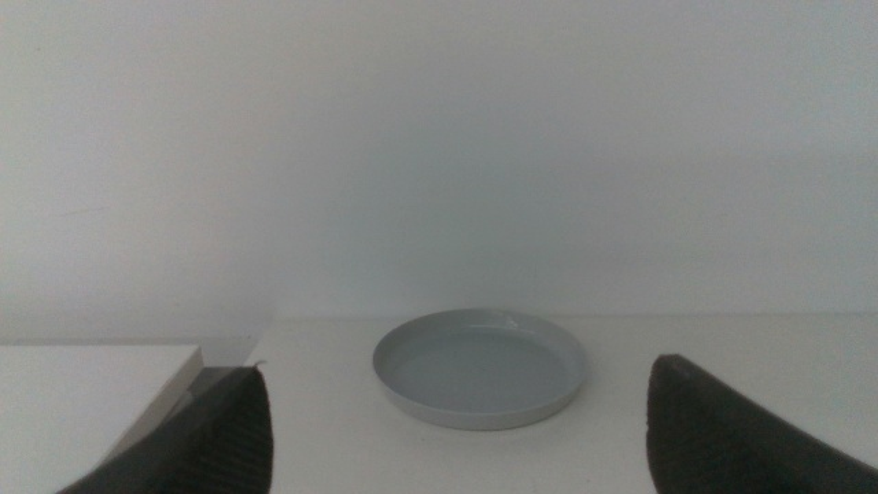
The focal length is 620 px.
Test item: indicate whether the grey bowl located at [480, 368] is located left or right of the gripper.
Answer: Should be right.
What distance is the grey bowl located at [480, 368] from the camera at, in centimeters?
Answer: The grey bowl located at [480, 368] sits about 55.6 centimetres away.
